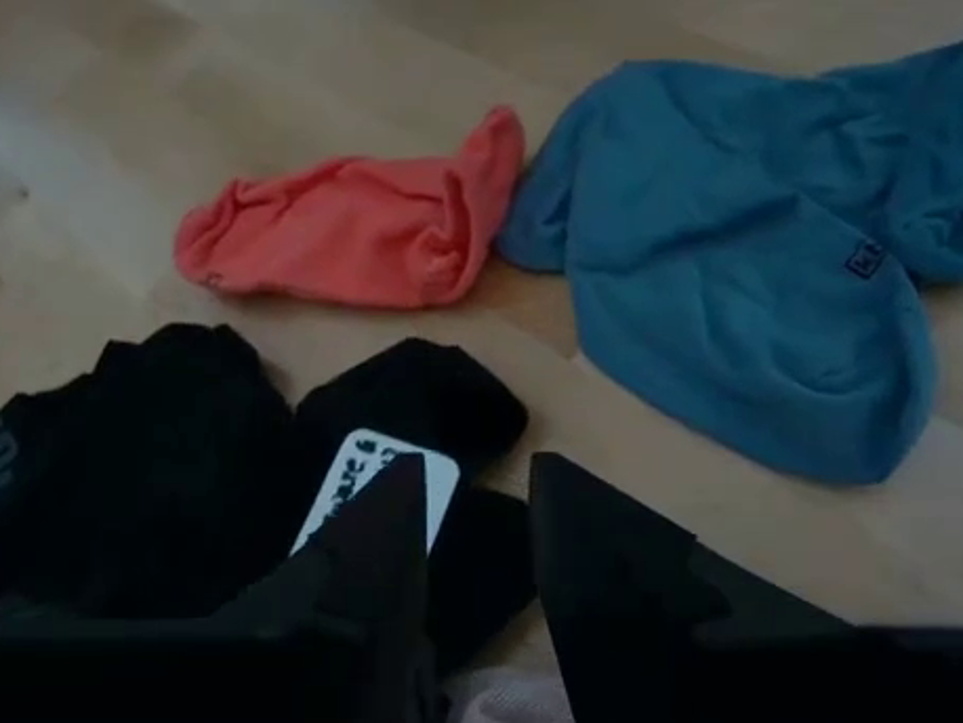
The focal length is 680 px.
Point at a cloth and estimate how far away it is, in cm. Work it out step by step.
Position in the image: (745, 202)
Opposite edges: (609, 78), (958, 281)
Span in the image = sqrt((958 - 609)^2 + (281 - 78)^2) = 404 px
True span ≈ 12.7 cm
Distance from the camera = focal length * true span / span in the image = 680 * 12.7 / 404 = 21.4 cm
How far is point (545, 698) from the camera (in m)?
0.147
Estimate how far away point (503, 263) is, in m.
0.246
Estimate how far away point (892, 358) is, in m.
0.177
